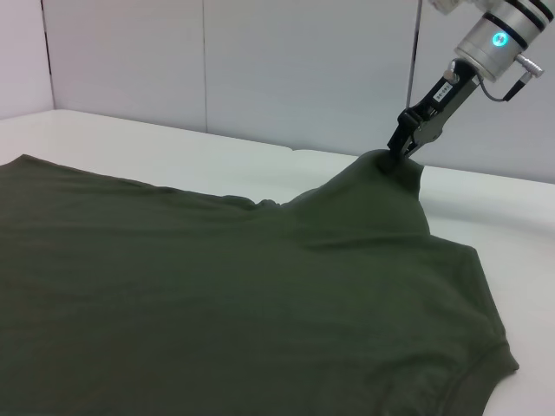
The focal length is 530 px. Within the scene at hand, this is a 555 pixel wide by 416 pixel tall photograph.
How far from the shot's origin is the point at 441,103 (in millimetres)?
592

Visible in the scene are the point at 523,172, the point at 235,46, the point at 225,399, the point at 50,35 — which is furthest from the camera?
the point at 50,35

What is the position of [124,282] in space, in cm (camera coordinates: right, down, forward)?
(-13.2, 6.4, 47.7)

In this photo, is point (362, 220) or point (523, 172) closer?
point (362, 220)

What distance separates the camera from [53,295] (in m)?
0.453

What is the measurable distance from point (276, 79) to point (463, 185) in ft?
1.213

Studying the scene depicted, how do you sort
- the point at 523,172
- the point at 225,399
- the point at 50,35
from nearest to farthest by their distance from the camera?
the point at 225,399
the point at 523,172
the point at 50,35

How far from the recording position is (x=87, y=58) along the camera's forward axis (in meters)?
1.089

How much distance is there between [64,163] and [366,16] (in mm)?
518

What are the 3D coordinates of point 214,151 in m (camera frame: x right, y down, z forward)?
(-0.098, -0.105, 0.912)

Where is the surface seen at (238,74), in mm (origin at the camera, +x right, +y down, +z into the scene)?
(-59, -249, 958)

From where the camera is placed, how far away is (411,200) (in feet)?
2.101

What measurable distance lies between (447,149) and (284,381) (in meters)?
0.592

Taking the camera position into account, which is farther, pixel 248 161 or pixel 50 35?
pixel 50 35

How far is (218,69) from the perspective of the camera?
97.3 cm

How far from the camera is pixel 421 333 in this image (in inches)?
16.26

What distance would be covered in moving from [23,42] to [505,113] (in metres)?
0.905

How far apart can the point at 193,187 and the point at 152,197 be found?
0.068 meters

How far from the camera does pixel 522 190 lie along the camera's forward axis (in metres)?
0.755

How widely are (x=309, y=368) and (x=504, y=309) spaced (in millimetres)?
196

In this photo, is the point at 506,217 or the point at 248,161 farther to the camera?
the point at 248,161

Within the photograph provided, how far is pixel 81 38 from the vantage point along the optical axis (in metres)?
1.078

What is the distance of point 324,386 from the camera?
35.5 cm
